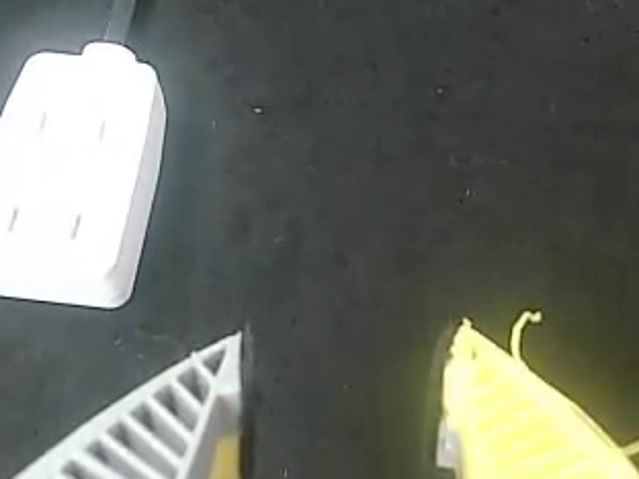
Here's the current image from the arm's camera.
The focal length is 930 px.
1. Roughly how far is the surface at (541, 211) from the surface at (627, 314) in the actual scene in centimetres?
Approx. 2.8 cm.
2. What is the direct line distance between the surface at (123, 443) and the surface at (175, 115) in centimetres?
Approx. 11.4 cm.
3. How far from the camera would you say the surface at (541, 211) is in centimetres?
Approx. 19.9 cm.
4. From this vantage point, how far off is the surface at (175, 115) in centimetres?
Approx. 20.6 cm.
